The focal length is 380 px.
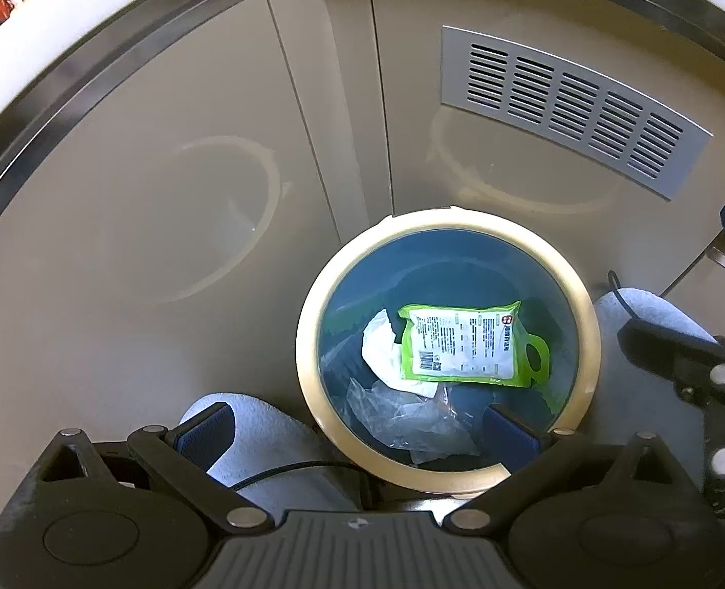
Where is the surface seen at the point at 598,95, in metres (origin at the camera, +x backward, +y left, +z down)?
(-0.231, -0.183, -0.160)

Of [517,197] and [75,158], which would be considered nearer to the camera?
[75,158]

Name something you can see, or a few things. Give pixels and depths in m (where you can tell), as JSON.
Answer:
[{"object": "grey vent grille", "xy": [568, 107], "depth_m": 0.258}, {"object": "crumpled white paper", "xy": [381, 349]}]

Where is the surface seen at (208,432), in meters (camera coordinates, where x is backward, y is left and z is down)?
(-0.107, 0.048, 0.042)

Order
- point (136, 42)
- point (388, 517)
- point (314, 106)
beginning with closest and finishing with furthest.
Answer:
point (388, 517) < point (136, 42) < point (314, 106)

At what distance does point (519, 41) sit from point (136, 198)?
305 millimetres

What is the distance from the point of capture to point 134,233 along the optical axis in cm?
23.8

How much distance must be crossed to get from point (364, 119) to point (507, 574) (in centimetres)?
44.7

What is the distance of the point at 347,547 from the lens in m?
0.05

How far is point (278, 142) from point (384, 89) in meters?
0.12

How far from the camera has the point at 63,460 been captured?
6.9 cm

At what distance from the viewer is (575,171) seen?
0.31 metres

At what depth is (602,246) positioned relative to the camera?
35.5 centimetres

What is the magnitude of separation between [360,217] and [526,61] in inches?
13.97

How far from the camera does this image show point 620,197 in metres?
0.29

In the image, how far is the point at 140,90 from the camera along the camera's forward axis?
18.6 centimetres

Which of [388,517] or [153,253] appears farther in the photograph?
[153,253]

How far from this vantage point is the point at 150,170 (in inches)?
8.93
